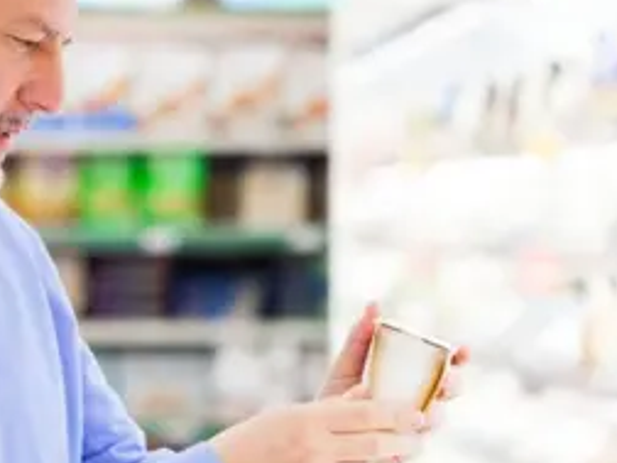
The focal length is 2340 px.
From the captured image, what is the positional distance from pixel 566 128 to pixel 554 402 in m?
0.70

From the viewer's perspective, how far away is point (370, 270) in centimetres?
583

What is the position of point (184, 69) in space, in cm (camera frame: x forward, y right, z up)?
(689, -36, 47)

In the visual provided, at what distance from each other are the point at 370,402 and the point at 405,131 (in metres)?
3.56

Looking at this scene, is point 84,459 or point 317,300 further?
point 317,300

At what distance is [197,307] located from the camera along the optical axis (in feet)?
22.9

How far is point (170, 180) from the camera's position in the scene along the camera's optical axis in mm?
6866

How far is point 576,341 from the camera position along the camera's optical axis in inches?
163

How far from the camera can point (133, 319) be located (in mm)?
6951

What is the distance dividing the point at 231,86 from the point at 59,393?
4619 mm

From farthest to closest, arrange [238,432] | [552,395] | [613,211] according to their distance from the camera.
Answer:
[552,395]
[613,211]
[238,432]

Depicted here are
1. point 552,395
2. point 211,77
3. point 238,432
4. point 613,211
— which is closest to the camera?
point 238,432

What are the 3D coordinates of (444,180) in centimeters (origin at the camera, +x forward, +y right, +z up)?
(506, 29, 11)

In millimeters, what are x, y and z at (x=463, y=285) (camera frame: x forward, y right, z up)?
(5028, 332, -115)

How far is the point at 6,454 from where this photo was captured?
2.20 metres

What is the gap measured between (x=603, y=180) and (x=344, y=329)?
7.30ft

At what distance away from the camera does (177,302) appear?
23.0 ft

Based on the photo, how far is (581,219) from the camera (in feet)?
13.4

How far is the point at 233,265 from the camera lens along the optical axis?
7094 mm

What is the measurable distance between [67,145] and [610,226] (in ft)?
10.6

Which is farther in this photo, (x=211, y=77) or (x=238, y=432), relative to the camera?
(x=211, y=77)

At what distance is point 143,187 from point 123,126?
0.62 feet
